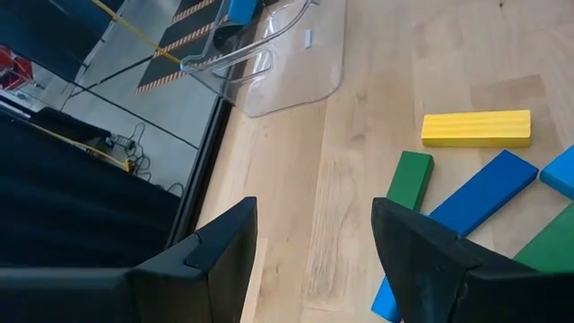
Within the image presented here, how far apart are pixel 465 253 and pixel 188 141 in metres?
2.105

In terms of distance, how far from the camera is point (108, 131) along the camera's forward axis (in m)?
2.798

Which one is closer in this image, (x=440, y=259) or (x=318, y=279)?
(x=440, y=259)

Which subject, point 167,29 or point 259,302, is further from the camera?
point 167,29

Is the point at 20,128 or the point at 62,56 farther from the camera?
the point at 62,56

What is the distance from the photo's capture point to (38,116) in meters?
2.326

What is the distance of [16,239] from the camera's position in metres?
0.954

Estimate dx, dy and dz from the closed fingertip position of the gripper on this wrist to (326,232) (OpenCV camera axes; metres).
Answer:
(0.023, 0.043, 0.152)

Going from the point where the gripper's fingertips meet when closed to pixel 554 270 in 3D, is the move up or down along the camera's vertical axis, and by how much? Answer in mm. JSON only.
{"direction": "down", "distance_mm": 39}

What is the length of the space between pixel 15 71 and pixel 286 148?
5.097 metres

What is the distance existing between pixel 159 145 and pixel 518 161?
234.9 cm

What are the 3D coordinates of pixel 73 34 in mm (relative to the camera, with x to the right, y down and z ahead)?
(-3251, -1950, 4326)

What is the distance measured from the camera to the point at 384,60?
12.59 inches

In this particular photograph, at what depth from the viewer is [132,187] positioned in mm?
1408

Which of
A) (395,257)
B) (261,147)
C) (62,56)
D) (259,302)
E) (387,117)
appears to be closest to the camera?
(395,257)

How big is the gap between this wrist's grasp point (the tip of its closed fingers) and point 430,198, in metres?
0.156

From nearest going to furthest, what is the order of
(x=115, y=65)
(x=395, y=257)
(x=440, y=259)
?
(x=440, y=259), (x=395, y=257), (x=115, y=65)

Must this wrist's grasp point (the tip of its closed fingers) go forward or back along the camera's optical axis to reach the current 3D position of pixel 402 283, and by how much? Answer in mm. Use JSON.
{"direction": "back", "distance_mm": 25}

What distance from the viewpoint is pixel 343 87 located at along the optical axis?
333mm

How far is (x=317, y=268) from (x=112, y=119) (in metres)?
3.371

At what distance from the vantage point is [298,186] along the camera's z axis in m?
0.302

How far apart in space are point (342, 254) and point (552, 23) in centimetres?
26.1

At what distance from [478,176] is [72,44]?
18.363 feet

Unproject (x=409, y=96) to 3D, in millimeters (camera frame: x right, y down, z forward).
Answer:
(117, -66, 282)

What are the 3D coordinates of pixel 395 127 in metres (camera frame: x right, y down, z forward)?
(0.100, -0.034, 0.274)

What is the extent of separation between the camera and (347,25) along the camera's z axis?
1.250ft

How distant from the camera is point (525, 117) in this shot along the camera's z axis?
0.679 ft
